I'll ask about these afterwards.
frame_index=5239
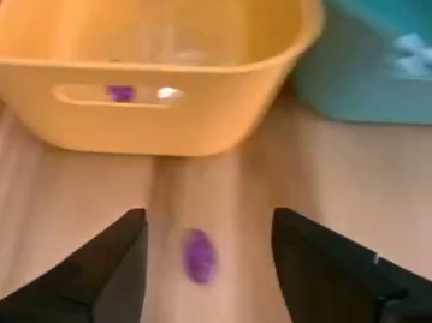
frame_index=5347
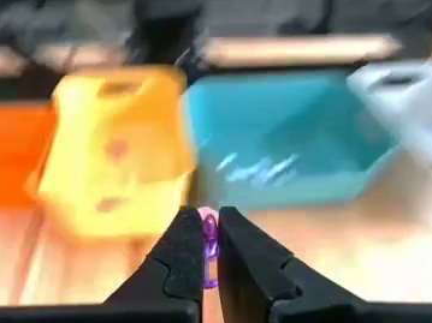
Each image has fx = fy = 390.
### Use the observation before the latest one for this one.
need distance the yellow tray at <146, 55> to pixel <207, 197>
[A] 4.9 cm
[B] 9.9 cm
B

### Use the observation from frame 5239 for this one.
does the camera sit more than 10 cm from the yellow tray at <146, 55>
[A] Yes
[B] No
A

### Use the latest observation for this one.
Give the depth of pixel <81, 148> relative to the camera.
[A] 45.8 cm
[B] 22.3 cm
A

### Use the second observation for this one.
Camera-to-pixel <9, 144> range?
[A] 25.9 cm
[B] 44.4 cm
B

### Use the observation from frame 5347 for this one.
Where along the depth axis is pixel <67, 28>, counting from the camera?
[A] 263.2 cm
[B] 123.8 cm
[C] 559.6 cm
A

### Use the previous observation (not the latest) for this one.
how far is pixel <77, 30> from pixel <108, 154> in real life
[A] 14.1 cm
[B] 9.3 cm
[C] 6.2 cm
B

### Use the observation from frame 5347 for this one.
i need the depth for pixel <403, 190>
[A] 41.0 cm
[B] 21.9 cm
A

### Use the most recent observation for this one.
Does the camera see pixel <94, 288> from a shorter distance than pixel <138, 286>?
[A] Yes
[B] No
B

